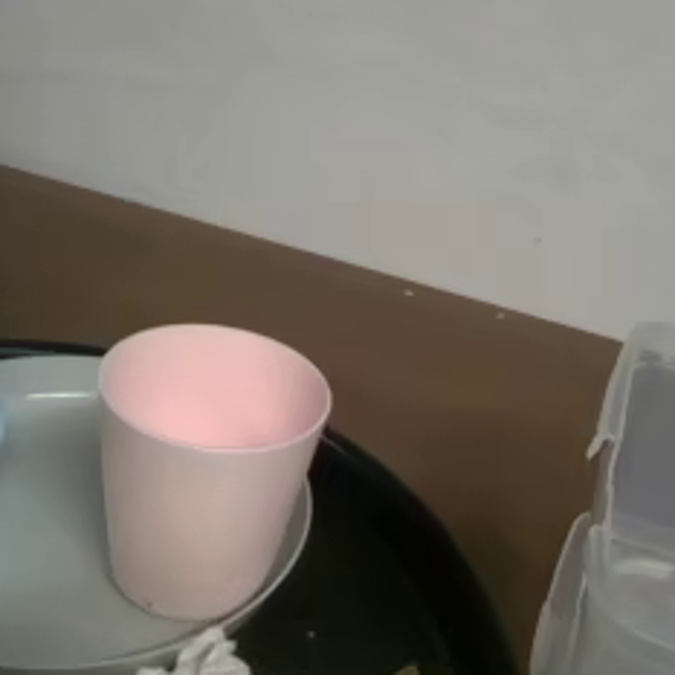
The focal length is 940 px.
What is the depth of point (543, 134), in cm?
57.7
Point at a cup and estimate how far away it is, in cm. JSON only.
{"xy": [215, 395], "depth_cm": 34.0}
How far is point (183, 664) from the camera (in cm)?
29.3
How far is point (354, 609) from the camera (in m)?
0.350
